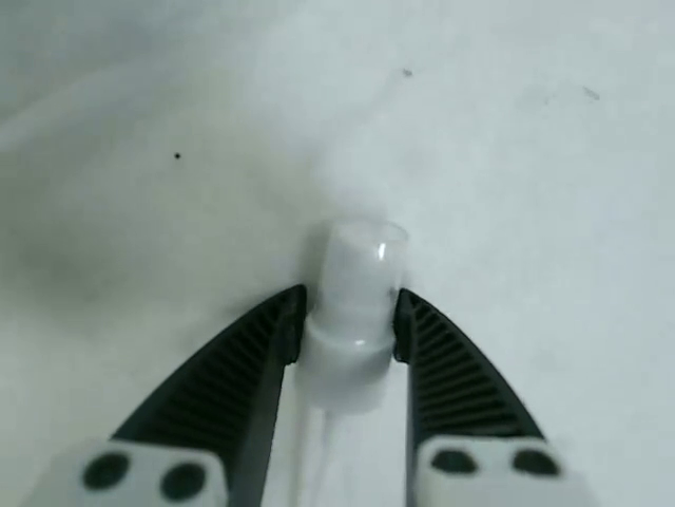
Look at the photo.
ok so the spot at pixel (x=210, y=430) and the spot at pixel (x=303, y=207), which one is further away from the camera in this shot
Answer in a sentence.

The spot at pixel (x=303, y=207) is farther.

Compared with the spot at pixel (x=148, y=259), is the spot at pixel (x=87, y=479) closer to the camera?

yes

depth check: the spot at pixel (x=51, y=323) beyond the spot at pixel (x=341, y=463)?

no

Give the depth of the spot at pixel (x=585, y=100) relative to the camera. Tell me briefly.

About 11.8 centimetres.

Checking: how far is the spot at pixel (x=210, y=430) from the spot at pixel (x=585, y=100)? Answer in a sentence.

My estimate is 11.3 centimetres.

